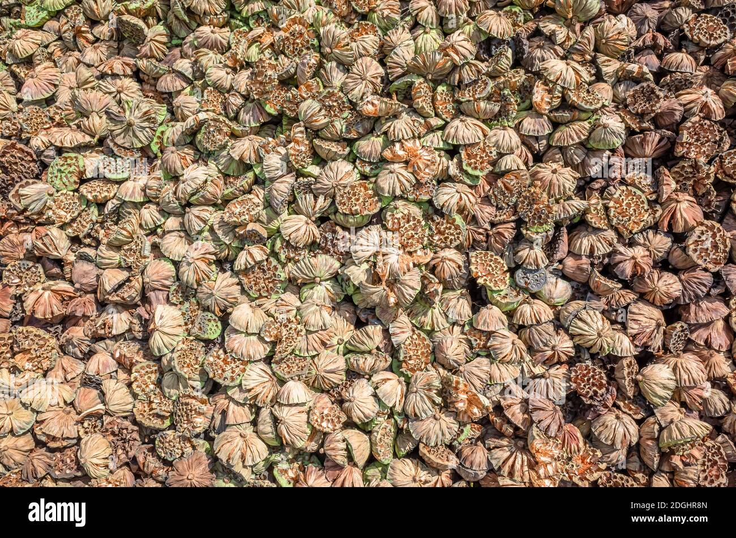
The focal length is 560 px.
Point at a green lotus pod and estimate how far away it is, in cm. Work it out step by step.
Location: (383, 440)
Edge pixels: (381, 463), (385, 418)
Span in pixels = √((385 - 381)² + (463 - 418)²) = 45 px
Real span ≈ 10.0 cm
Distance = focal length × real span / span in pixels = 560 × 10.0 / 45 = 124.4 cm
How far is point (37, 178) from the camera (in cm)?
142.2
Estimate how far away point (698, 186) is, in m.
1.254
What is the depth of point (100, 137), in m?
1.416
